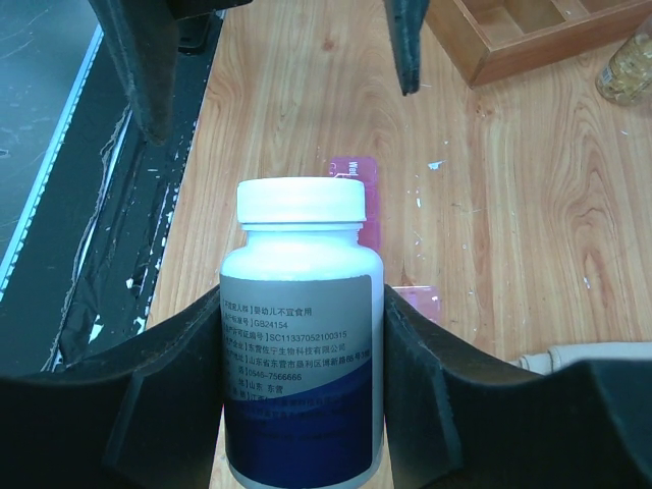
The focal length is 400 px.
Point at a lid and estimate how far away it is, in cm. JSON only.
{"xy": [302, 199], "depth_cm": 10.3}
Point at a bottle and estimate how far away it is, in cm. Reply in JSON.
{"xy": [302, 289], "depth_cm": 9.9}
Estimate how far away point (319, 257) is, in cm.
10.2
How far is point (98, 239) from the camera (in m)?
0.330
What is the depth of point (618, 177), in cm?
36.0
